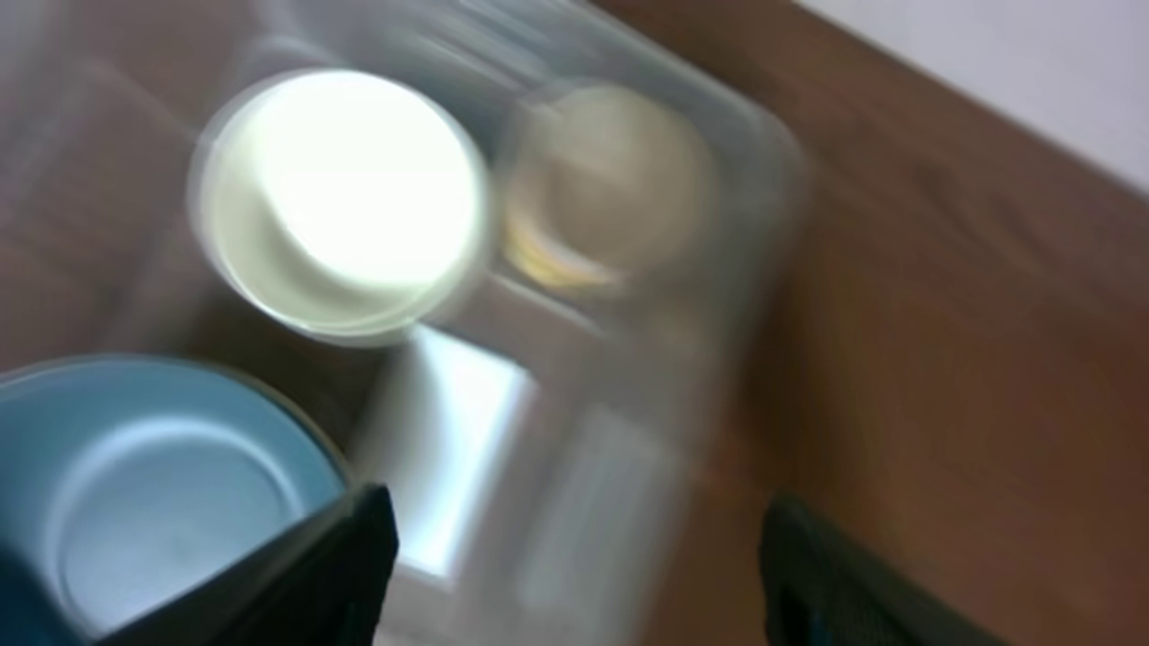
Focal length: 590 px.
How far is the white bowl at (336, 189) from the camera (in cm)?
26.8
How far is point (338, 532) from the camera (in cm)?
7.7
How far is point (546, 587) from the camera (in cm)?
34.0
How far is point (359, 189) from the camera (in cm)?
27.7
